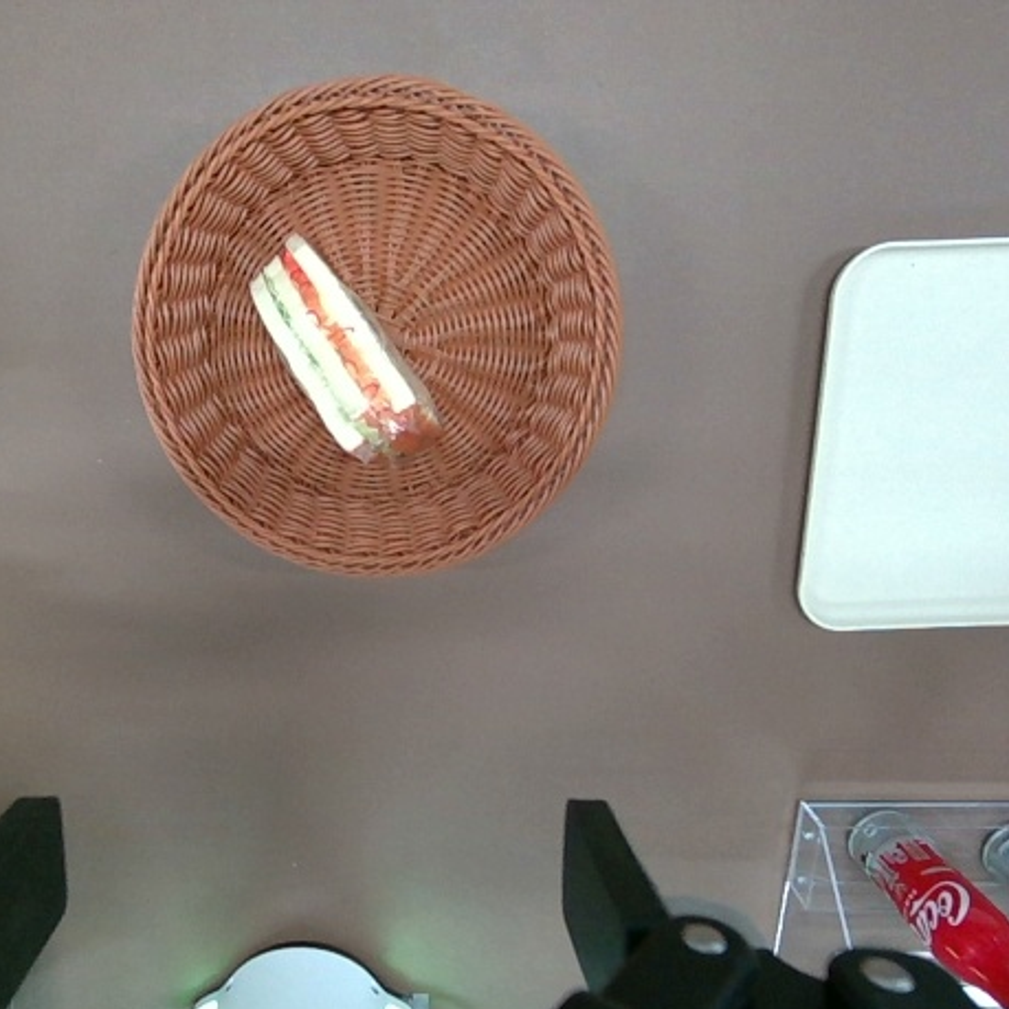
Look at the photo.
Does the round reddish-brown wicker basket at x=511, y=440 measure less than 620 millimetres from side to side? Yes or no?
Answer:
Yes
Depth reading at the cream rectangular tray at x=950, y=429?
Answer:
572 millimetres
